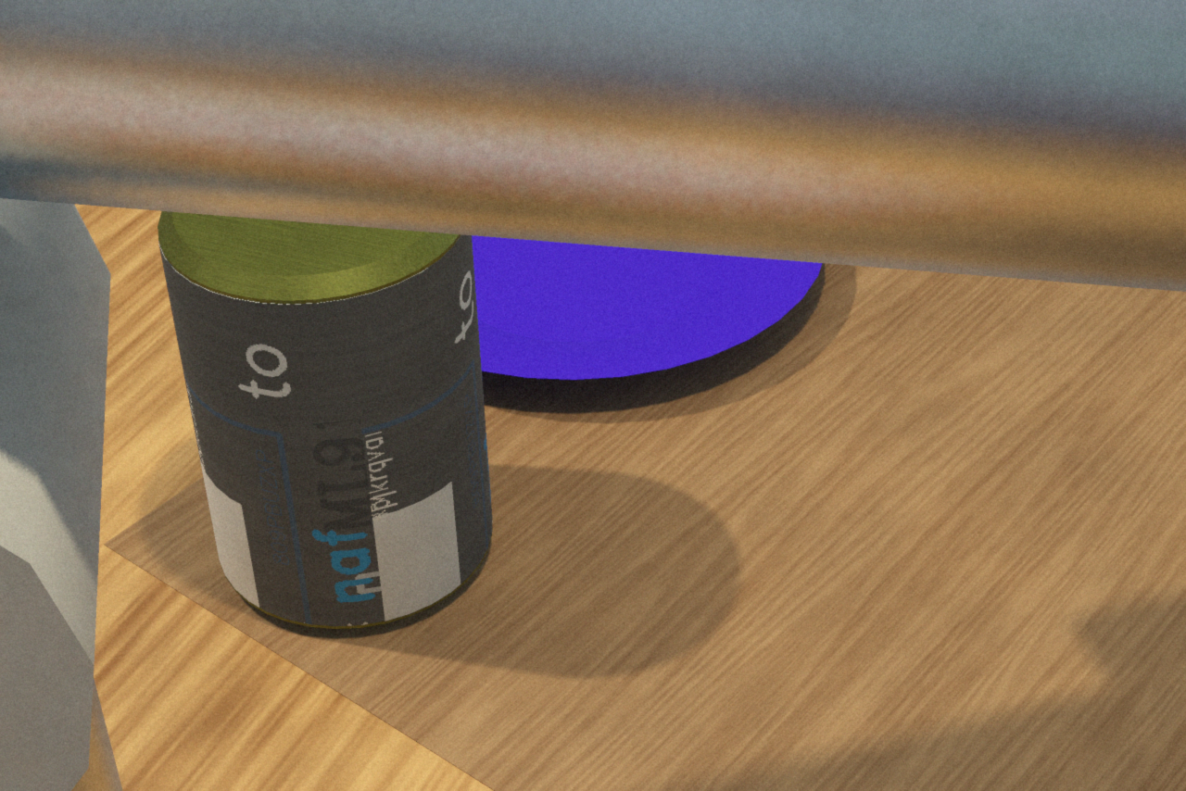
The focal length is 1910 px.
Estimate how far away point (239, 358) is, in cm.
44.1
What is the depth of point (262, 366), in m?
0.440
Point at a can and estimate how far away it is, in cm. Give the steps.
Position in the image: (334, 411)
Edges: (194, 424), (483, 403)
Span in pixels = sqrt((483 - 194)^2 + (424 - 403)^2) = 290 px
True span: about 7.1 cm
Depth = focal length * true span / span in pixels = 1910 * 7.1 / 290 = 46.8 cm
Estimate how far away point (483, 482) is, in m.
0.497
